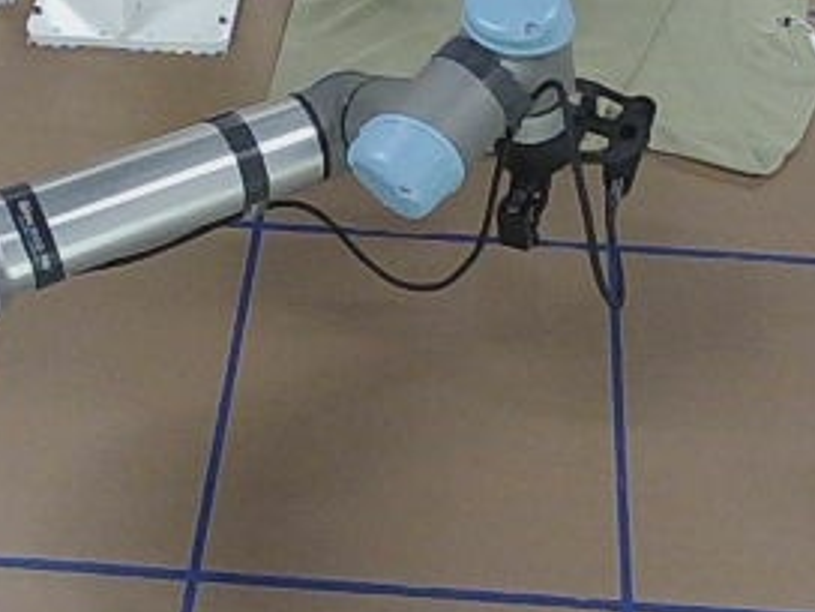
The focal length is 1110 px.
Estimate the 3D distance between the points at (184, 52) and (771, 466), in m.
0.853
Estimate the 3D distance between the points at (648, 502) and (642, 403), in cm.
10.7
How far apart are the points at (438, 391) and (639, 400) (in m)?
0.204
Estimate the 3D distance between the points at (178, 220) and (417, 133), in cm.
19.9
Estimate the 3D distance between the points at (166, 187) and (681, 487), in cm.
58.0
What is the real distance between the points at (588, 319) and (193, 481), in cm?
44.2
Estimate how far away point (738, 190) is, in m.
1.284
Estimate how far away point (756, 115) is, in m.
1.345
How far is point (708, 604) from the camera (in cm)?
100.7
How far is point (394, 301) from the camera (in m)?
1.191
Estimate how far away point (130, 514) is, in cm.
105.5
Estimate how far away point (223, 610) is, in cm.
100.1
